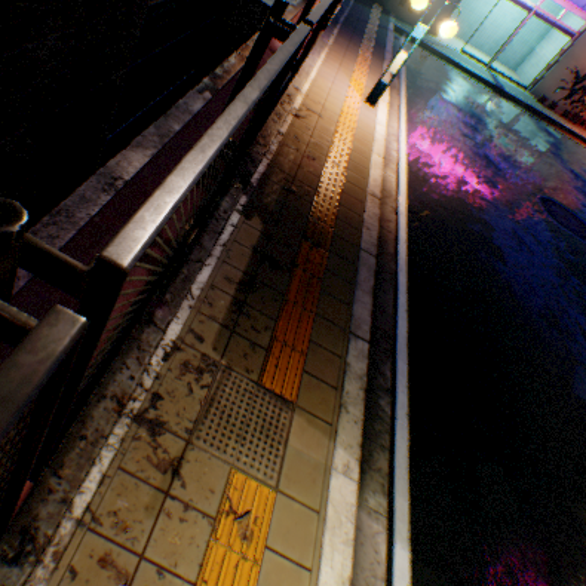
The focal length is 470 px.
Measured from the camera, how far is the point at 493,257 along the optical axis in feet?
25.8

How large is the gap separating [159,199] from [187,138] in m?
2.73

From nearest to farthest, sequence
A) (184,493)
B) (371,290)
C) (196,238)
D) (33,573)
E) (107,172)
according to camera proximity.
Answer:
1. (33,573)
2. (184,493)
3. (107,172)
4. (196,238)
5. (371,290)

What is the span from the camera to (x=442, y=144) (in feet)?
34.2

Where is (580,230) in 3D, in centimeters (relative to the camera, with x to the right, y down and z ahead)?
(618, -146, 1091)

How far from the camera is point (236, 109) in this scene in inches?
61.7

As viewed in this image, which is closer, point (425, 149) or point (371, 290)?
point (371, 290)

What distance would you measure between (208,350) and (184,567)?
4.61 ft

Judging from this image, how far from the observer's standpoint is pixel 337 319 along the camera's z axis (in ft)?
15.5

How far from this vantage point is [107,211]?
2692 millimetres

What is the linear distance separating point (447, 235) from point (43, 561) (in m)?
6.67

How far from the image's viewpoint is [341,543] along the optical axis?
11.2 feet

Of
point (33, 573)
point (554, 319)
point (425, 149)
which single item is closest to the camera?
point (33, 573)

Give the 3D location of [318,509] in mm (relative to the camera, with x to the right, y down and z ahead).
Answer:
(143, 1407, 3456)

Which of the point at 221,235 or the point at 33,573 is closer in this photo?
the point at 33,573

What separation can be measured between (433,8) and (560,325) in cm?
1465

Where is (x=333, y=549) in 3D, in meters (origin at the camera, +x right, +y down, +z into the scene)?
(0.23, 1.59, 3.35)

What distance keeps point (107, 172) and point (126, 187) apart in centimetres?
133

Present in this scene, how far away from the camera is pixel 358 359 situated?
4540mm

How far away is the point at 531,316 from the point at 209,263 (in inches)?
199

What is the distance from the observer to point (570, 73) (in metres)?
17.7

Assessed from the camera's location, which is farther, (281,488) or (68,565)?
(281,488)

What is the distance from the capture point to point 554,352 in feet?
22.5
